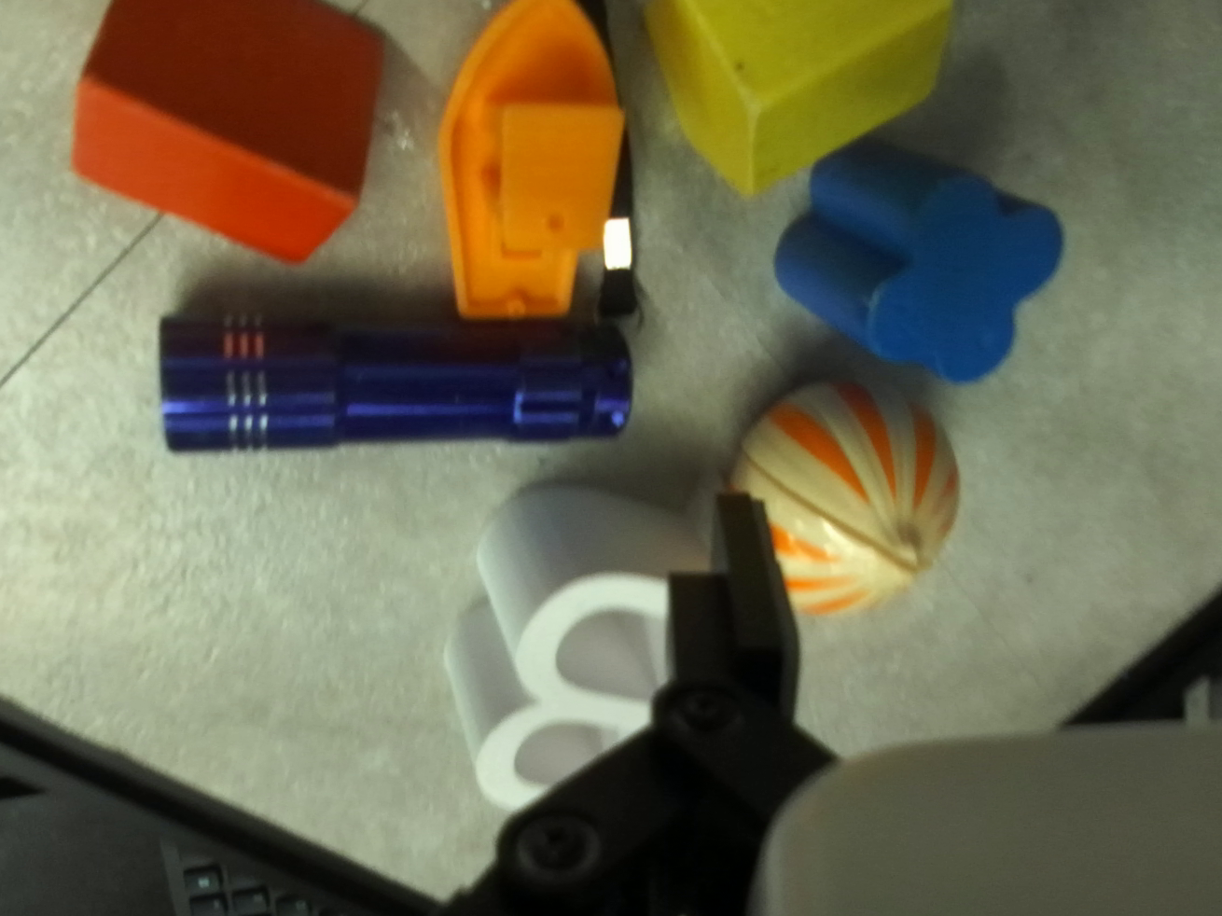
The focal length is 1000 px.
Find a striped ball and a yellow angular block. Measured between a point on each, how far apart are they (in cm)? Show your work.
Striped ball: pixel (846, 466), depth ≈ 21.0 cm
Yellow angular block: pixel (790, 71), depth ≈ 16.3 cm
Offset across the image ≈ 6.6 cm
Depth offset = 21.0 − 16.3 = 4.7 cm
Total distance = √(offset across the image² + depth offset²) = √(6.6² + 4.7²) = 8.1 cm
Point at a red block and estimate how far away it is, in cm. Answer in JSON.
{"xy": [230, 82], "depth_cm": 14.8}
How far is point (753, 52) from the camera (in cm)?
16.2
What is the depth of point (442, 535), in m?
0.229
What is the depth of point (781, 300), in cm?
22.8
